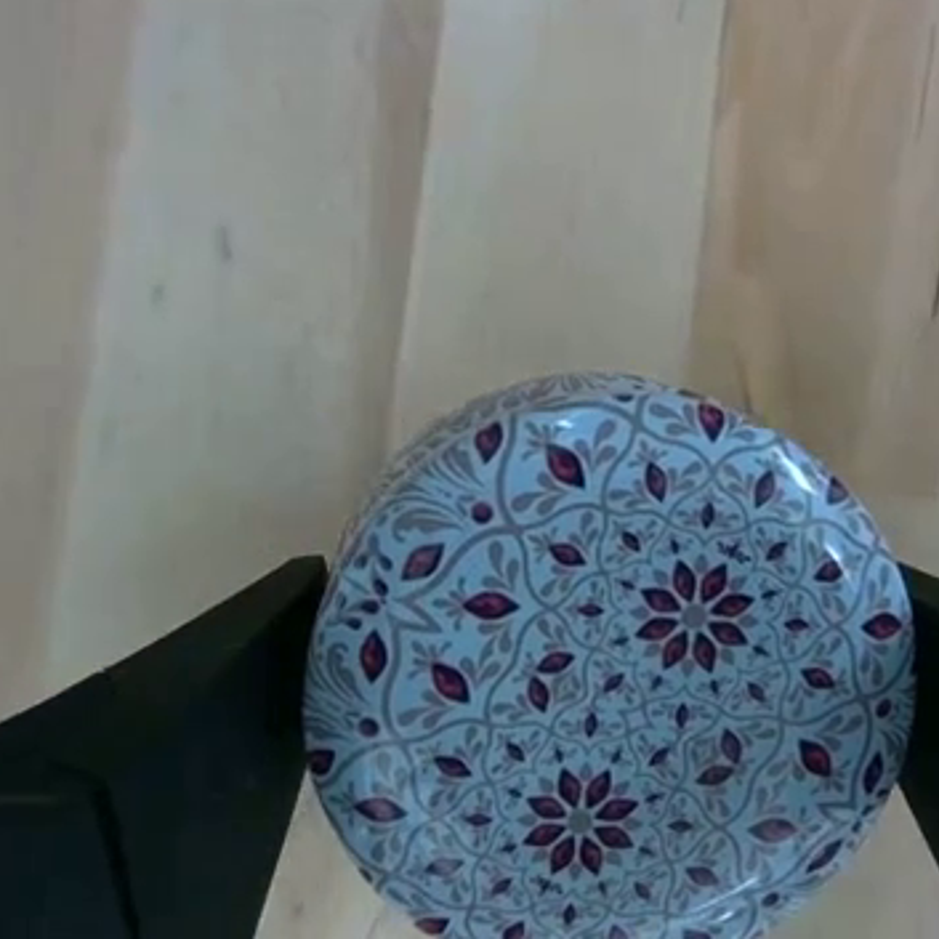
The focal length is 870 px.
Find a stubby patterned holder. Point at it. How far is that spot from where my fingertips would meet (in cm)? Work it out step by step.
Where the fingertips would meet: at (611, 604), depth ≈ 10.9 cm
Stubby patterned holder: at (610, 684), depth ≈ 8.4 cm
Forward = object depth - fingertip depth = 8.4 - 10.9 = -2.5 cm
Right of the fingertips ≈ -0.2 cm
Down from the fingertips ≈ 0.4 cm
Straight-line distance = √(forward² + right² + down²) = √((-2.5)² + (-0.2)² + 0.4²) = 2.5 cm
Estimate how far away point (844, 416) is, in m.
0.134
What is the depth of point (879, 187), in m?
0.136
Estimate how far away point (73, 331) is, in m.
0.130
